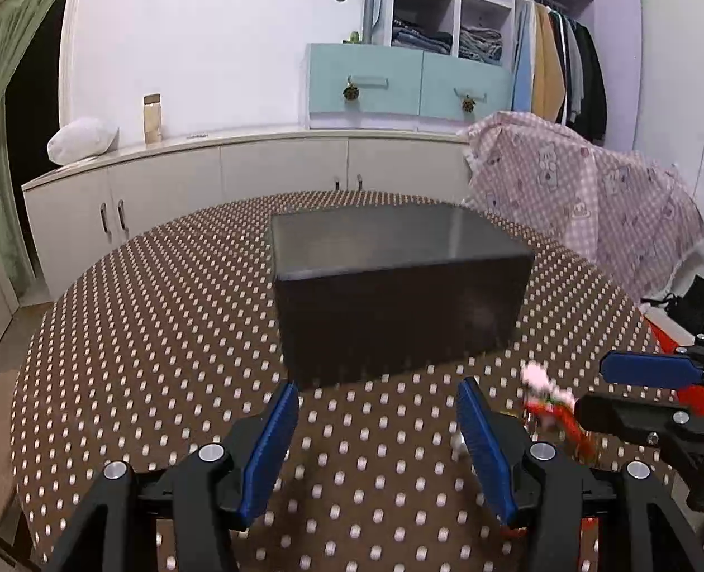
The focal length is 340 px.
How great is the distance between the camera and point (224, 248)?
330mm

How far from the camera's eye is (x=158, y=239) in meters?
0.360

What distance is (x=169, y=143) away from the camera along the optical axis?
93.2 cm

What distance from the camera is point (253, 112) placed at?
1.237 metres

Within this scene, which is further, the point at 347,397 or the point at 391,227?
the point at 391,227

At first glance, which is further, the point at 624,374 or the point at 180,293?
the point at 180,293

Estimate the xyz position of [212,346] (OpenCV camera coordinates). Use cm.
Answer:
(-8.8, 3.7, 20.1)

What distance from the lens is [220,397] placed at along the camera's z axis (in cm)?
16.4

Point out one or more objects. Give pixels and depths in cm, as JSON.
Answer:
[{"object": "white cabinet", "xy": [241, 177], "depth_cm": 93.8}, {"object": "pink checked cloth", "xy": [588, 189], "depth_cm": 65.4}, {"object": "dark metal box", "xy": [403, 295], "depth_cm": 15.8}]

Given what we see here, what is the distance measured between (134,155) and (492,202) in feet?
3.735

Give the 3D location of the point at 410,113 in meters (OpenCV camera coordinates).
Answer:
(0.185, -0.578, 1.035)

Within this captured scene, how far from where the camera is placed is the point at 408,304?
0.531ft

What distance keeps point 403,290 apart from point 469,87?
1.161 metres

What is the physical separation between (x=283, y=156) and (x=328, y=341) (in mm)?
894

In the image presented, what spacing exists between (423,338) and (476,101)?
1162 mm

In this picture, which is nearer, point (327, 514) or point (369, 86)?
point (327, 514)

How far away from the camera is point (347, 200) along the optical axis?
48.3 centimetres

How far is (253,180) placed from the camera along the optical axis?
95.0 cm
